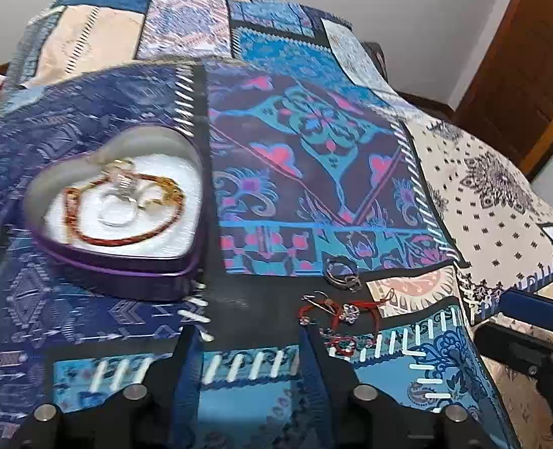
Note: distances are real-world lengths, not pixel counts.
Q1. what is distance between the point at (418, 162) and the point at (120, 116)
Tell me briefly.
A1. Just about 0.266 metres.

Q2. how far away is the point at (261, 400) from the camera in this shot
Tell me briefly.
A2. Around 0.116 metres.

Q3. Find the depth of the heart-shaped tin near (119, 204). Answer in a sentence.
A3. The heart-shaped tin near (119, 204) sits about 0.143 metres away.

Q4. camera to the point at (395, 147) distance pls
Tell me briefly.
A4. Looks like 0.273 metres.

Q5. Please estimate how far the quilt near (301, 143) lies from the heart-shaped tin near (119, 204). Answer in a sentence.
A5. They're about 0.143 metres apart.

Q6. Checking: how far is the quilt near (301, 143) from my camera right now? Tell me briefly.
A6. Approximately 0.233 metres.

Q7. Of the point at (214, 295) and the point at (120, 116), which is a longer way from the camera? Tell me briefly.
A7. The point at (120, 116).

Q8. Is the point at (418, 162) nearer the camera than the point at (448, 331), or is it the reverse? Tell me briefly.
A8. Going with the point at (448, 331).

